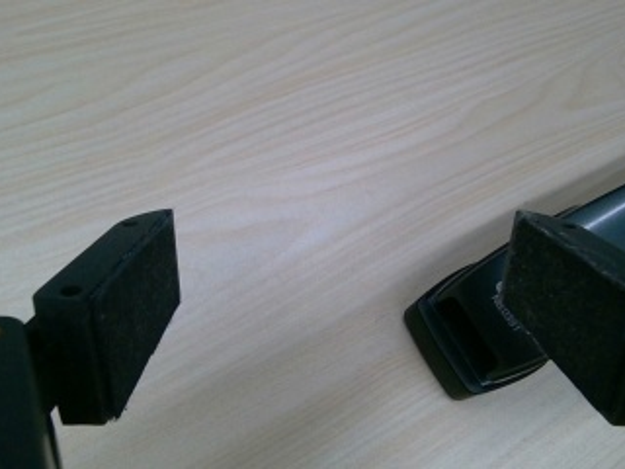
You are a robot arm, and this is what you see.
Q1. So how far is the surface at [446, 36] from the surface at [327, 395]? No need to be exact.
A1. ~26 cm

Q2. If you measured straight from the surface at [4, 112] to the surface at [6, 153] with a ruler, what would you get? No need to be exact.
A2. Just about 3 cm.

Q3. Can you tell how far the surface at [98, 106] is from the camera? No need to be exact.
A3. 23 cm from the camera.

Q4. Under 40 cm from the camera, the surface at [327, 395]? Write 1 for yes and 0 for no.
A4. 1

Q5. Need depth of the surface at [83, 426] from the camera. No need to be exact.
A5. That's 16 cm.

